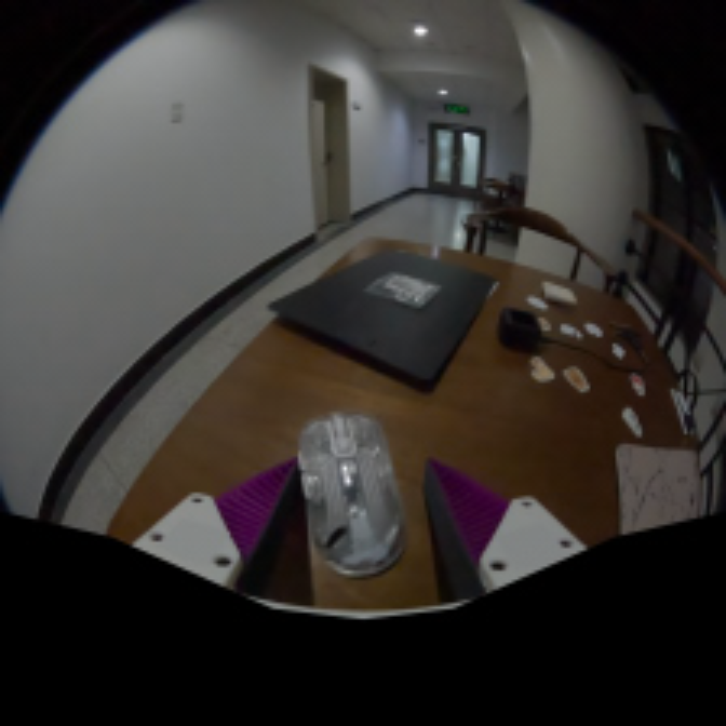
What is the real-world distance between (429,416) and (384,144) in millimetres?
5110

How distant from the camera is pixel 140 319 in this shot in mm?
1259

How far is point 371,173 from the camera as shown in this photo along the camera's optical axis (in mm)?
3698

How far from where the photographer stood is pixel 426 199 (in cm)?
545.6

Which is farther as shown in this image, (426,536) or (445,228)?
(445,228)

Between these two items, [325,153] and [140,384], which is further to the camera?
[325,153]

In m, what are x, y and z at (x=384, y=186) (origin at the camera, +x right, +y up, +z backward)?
(0.361, 3.098, -4.311)

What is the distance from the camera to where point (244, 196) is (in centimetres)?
173.5

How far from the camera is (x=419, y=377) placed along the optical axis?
0.860 feet

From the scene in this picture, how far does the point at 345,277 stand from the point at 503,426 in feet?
1.048

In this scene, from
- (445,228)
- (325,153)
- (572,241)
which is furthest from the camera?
(445,228)

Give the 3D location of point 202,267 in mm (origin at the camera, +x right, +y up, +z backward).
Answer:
(-1095, 644, -1629)

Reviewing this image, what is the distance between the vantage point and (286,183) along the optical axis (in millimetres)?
2121

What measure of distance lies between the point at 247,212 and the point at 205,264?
21.83 inches

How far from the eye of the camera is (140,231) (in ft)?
3.470

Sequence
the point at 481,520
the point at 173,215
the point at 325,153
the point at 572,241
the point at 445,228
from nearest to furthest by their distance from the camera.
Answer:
the point at 481,520
the point at 572,241
the point at 173,215
the point at 325,153
the point at 445,228

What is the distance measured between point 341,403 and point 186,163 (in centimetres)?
185.7

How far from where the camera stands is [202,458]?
0.685ft

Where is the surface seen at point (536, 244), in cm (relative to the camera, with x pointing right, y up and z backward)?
(107.5, 73.0, -141.1)

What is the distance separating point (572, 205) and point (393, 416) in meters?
1.564

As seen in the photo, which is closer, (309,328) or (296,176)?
(309,328)

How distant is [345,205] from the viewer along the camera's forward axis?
10.993ft

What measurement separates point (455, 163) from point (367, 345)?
275.87 inches
